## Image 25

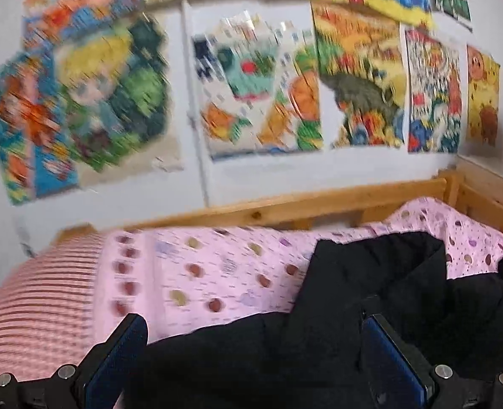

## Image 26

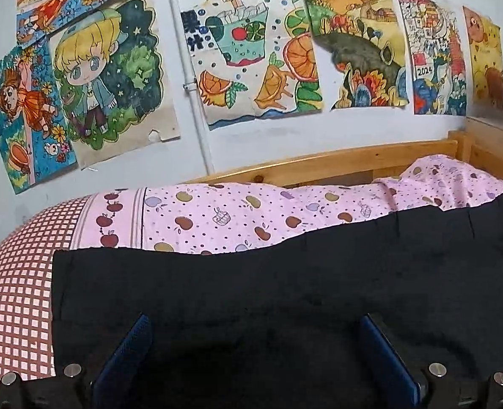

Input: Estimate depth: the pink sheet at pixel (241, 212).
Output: around 0.310m
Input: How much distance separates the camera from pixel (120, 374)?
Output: around 0.073m
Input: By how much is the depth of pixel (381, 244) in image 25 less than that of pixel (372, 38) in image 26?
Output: 0.189m
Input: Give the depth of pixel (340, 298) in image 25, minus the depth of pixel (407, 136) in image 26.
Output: -0.375m
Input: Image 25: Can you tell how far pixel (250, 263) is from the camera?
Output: around 0.330m
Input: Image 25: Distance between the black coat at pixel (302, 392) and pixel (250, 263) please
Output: around 0.183m
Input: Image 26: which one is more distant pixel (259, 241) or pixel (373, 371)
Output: pixel (259, 241)
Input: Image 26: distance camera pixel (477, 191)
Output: around 0.317m
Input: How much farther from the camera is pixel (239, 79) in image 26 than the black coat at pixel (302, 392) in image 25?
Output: 0.333m
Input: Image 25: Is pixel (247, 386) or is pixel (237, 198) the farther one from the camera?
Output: pixel (237, 198)
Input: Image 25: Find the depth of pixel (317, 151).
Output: around 0.590m
